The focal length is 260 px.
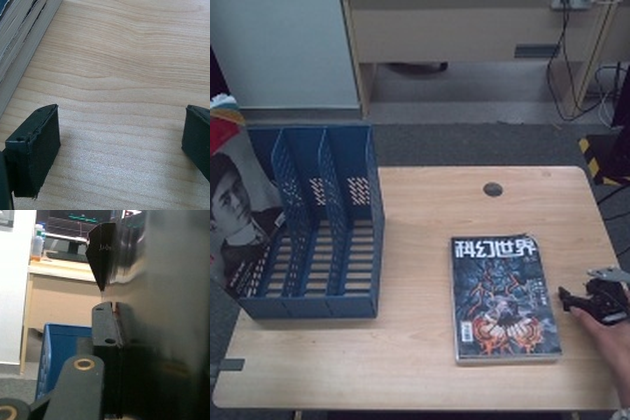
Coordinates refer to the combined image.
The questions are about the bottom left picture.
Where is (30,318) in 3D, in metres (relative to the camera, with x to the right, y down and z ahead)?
(-0.467, 0.018, 1.574)

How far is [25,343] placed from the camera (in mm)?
1590

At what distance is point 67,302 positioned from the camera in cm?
158.7

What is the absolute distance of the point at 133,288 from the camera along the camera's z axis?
91mm

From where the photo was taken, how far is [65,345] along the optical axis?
313 millimetres

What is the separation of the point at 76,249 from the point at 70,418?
6.515 ft

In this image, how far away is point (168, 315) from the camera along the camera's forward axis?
66 millimetres

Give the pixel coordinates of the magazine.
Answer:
(209, 314)

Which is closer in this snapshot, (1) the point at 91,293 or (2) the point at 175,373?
(2) the point at 175,373

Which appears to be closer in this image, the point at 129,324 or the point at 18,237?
the point at 129,324

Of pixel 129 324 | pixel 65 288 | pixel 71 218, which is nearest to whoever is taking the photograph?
pixel 129 324

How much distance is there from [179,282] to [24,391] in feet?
5.316

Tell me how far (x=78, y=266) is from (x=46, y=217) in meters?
0.456

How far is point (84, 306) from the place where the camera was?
5.317 ft

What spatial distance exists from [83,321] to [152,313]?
1592mm

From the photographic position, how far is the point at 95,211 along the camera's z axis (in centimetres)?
182.4

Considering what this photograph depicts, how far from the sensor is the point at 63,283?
5.042 ft

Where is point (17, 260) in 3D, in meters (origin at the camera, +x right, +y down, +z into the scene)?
(-0.492, -0.307, 1.400)
